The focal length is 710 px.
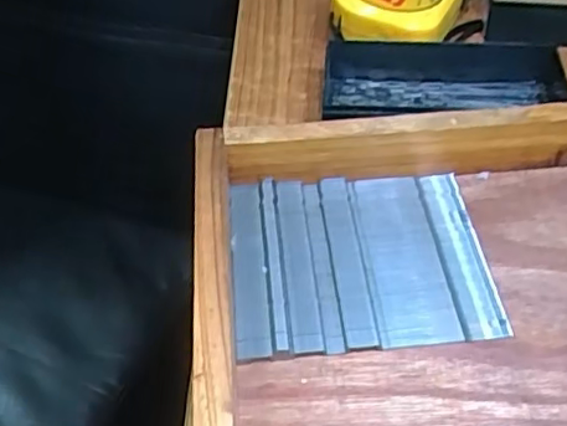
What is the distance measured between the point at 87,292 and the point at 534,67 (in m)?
0.543

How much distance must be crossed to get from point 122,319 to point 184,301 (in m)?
0.066

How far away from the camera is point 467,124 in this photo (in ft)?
1.044

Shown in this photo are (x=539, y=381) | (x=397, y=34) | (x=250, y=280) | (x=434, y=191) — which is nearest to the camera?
(x=539, y=381)

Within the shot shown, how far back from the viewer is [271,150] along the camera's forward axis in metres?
0.313

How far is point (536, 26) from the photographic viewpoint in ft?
1.350

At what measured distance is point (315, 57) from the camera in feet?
1.365

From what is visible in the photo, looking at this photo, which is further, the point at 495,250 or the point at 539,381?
the point at 495,250

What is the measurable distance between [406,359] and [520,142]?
0.125 m

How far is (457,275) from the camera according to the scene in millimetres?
286

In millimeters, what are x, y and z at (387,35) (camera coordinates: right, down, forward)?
(56, -95, 382)

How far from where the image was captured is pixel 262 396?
251 millimetres

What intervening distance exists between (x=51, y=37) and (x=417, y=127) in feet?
2.050

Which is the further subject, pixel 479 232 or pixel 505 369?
pixel 479 232

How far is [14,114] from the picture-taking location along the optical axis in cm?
97.0

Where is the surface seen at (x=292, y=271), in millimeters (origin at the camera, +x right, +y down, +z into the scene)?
(4, 24, 287)

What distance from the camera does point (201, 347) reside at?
23.2cm

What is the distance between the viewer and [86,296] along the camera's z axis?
76.3cm

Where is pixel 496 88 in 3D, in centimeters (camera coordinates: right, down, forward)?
(11.8, -6.8, 39.0)

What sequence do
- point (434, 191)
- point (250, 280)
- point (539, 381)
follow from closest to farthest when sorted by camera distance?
point (539, 381)
point (250, 280)
point (434, 191)

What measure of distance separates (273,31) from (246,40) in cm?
2.2

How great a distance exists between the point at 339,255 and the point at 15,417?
1.590ft
